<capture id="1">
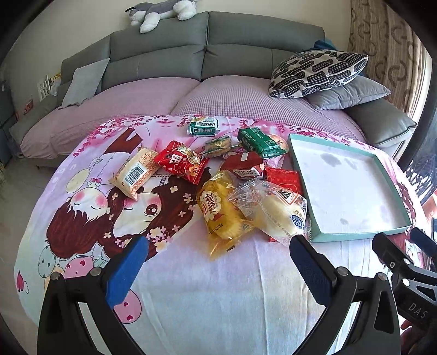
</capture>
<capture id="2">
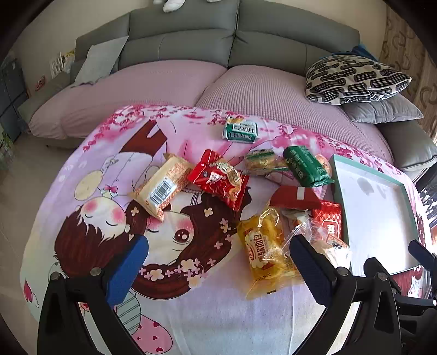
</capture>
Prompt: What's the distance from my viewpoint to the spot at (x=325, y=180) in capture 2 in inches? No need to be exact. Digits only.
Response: 8

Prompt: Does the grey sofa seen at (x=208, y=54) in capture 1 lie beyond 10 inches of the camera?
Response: yes

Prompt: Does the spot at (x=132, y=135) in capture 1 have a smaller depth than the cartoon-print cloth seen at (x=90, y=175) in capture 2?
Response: no

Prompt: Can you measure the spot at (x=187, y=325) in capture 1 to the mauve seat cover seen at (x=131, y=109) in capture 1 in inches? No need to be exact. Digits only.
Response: 26

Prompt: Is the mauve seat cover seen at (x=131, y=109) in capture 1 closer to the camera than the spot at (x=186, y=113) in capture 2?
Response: no

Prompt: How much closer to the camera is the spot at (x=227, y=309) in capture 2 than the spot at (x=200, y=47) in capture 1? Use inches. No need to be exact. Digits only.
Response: 24

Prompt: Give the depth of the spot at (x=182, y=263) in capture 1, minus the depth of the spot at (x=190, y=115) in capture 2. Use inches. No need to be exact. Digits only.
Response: -7

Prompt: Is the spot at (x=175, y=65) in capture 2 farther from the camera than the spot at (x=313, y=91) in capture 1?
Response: yes

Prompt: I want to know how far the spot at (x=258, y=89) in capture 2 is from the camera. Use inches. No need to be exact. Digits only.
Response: 18

